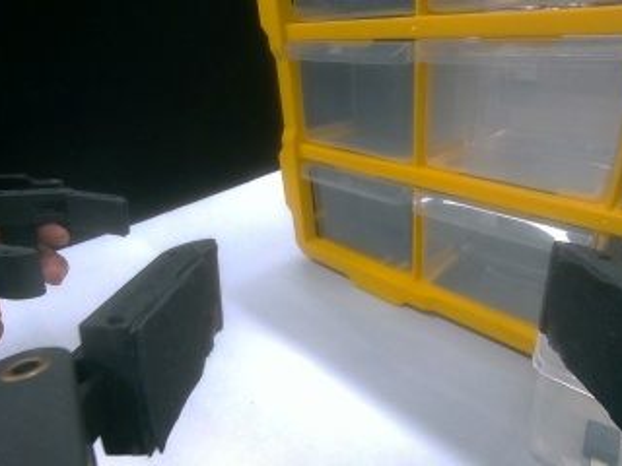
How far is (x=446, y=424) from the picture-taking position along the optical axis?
0.244 m

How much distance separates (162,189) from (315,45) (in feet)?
1.128

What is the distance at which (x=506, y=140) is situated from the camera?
242 mm

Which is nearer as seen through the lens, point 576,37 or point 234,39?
point 576,37

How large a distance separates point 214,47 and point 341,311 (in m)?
0.409

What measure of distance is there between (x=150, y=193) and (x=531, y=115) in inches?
18.79

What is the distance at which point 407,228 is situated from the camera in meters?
0.324

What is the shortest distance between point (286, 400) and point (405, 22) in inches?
9.81

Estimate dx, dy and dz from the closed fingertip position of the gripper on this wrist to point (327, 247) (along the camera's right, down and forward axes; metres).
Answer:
(-0.001, 0.007, 0.283)

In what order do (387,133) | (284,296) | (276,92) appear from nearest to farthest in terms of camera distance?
(387,133) → (284,296) → (276,92)

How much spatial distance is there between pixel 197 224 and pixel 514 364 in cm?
38.4

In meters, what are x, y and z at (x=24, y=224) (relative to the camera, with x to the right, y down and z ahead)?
(-0.175, -0.005, 0.270)

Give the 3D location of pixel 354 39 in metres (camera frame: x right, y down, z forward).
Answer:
(0.030, -0.132, 0.285)

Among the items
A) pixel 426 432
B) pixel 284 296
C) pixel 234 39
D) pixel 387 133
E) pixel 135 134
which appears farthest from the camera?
pixel 234 39

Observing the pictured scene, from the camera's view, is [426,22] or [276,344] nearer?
[426,22]

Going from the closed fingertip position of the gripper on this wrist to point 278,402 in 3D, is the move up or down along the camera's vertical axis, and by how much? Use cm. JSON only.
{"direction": "down", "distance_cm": 10.3}

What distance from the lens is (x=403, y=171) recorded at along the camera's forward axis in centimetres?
29.7

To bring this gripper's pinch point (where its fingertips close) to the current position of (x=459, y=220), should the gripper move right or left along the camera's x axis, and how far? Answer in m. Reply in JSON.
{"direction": "right", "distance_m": 0.079}

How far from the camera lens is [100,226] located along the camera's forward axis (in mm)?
278

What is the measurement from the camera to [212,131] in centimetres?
59.7

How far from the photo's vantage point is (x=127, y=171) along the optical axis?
0.545 m

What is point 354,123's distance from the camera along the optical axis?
322mm

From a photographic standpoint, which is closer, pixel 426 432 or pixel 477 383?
pixel 426 432

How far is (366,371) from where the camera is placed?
0.287 metres

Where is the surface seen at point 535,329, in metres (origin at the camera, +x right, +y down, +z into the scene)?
(0.148, 0.064, 0.268)

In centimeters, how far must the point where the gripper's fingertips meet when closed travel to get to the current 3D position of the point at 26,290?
17.4

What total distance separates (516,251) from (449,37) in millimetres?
137
